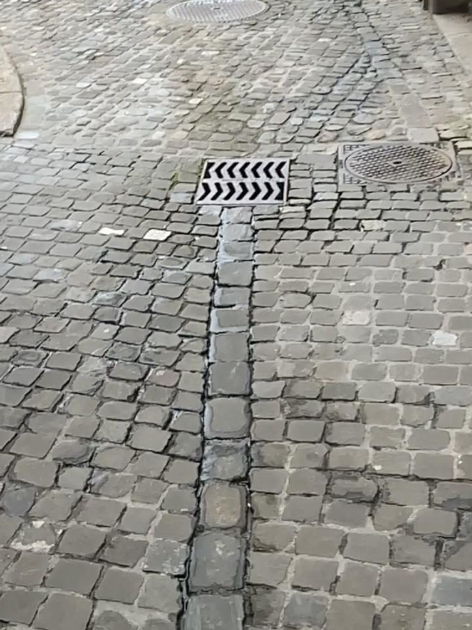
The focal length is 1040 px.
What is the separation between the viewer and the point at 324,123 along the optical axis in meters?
4.90

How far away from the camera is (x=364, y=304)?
3.31 meters

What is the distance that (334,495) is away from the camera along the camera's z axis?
250 cm

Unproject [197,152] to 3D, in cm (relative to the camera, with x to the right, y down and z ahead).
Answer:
(-17, -72, 462)

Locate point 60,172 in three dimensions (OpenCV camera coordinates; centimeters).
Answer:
(-75, -61, 442)

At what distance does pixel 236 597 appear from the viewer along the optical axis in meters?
2.24

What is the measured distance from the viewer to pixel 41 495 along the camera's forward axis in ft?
8.32

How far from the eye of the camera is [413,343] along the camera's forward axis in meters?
3.07

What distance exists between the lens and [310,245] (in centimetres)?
373

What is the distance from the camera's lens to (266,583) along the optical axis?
227 centimetres

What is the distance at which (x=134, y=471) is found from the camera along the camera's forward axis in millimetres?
2623

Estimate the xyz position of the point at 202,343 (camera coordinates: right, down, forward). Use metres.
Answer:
(-0.10, 0.08, 3.16)
